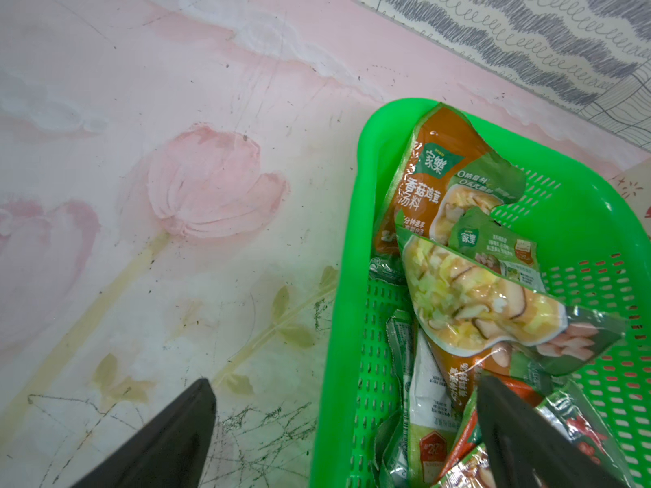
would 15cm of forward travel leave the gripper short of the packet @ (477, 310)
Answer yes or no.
No
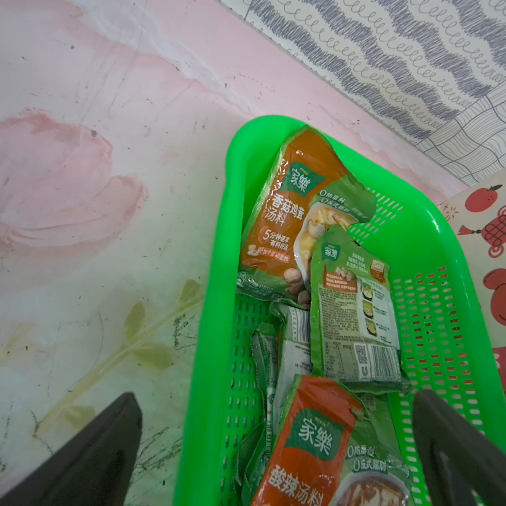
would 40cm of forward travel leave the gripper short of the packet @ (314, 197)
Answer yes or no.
No
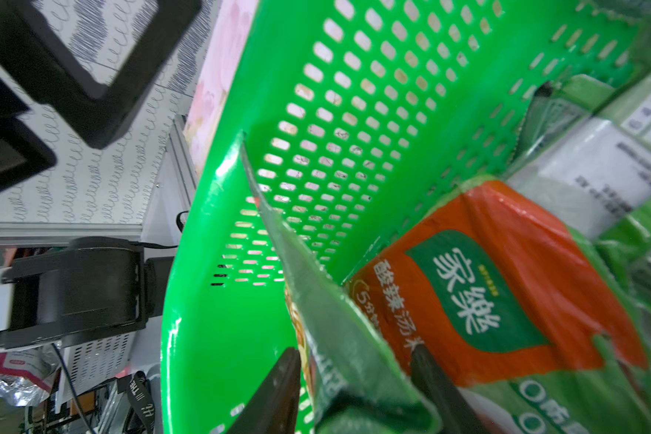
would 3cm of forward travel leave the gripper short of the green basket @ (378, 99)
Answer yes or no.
Yes
